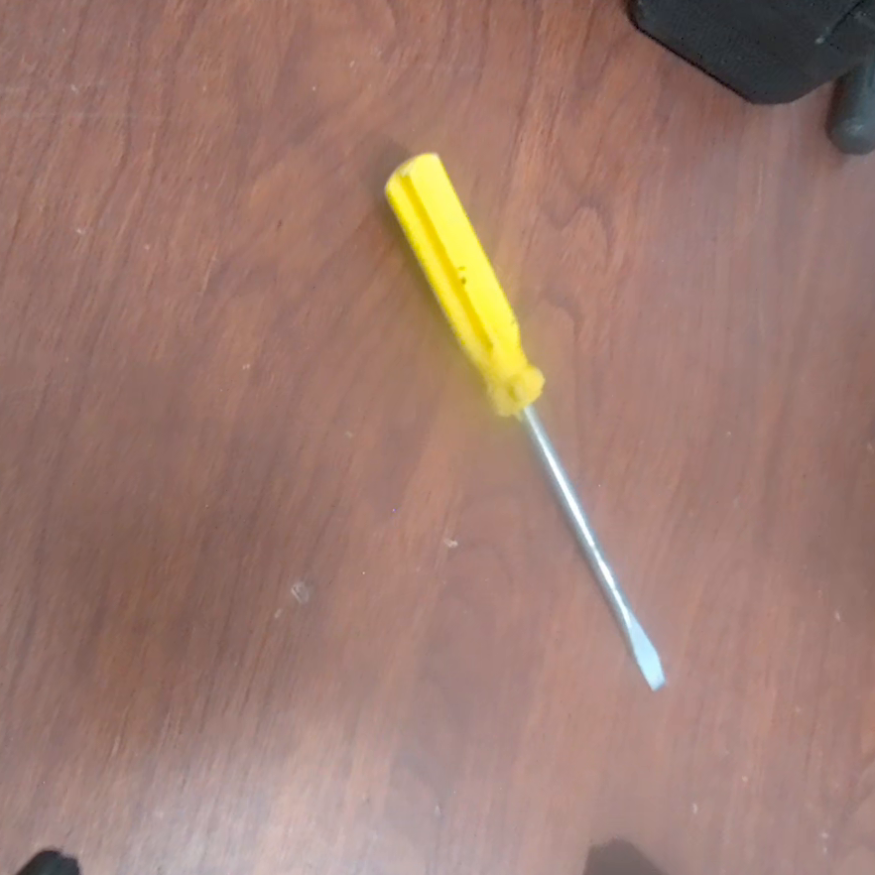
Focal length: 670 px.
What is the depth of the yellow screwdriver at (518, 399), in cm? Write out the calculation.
True span ≈ 16.5 cm
Edge pixels: (406, 162), (656, 689)
Span in pixels = √((656 − 406)² + (689 − 162)²) = 583 px
Depth = focal length × true span / span in pixels = 670 × 16.5 / 583 = 19.0 cm
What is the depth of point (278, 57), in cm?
18.5
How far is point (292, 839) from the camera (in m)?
0.171
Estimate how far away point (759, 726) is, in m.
0.220
